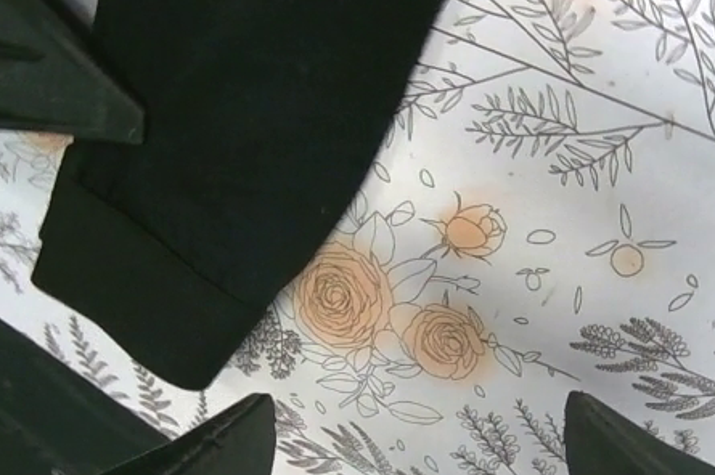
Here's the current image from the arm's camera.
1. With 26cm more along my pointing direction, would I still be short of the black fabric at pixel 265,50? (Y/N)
N
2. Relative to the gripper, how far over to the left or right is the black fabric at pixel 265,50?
4.8cm to the left
